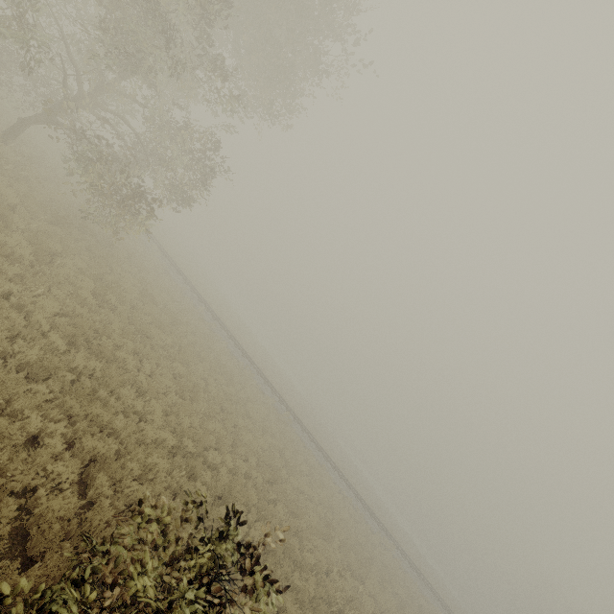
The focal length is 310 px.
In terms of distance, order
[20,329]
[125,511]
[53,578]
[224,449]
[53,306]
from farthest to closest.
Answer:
[224,449] > [53,306] > [20,329] > [125,511] > [53,578]

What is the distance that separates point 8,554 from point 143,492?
287cm

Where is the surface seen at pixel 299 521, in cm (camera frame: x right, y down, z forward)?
(-31, 920, 1317)

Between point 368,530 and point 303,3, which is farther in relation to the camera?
point 368,530

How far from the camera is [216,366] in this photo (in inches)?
706

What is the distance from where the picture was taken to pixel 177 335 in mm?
16594

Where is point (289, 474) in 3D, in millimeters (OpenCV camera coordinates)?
(-1000, 9432, 17297)

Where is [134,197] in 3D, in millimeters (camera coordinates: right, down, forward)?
(-8344, -5322, 14875)

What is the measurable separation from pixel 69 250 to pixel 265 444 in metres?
12.6

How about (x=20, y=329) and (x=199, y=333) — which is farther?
(x=199, y=333)

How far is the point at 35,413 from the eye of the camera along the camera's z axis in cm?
579

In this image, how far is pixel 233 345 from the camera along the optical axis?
90.7ft

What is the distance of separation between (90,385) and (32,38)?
11411 millimetres

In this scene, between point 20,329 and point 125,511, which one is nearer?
point 125,511

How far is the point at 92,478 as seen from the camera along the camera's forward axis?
239 inches

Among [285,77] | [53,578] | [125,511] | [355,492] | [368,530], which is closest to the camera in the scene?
[53,578]

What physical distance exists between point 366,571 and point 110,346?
16085 millimetres

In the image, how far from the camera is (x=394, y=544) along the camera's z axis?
27.3 metres

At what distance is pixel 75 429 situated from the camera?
6586 millimetres

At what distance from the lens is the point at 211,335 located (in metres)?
23.2
